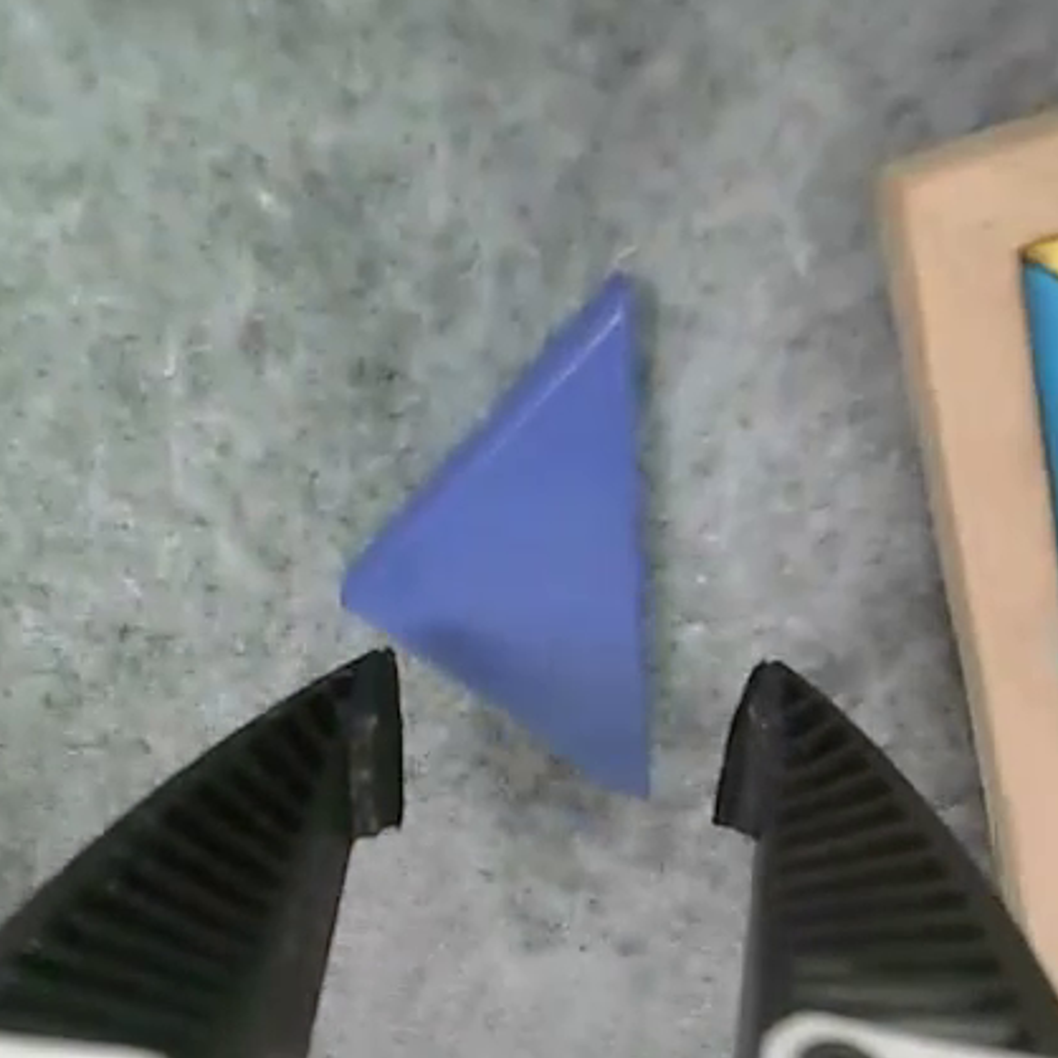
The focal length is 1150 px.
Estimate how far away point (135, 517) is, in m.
0.140
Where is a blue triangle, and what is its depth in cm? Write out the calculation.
Pixel: (504, 575)
Edges: (371, 544), (639, 534)
Span in pixels = √((639 − 371)² + (544 − 534)²) = 268 px
True span ≈ 3.3 cm
Depth = focal length × true span ÷ span in pixels = 1150 × 3.3 ÷ 268 = 14.2 cm
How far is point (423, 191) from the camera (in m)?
0.124
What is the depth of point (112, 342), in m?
0.131
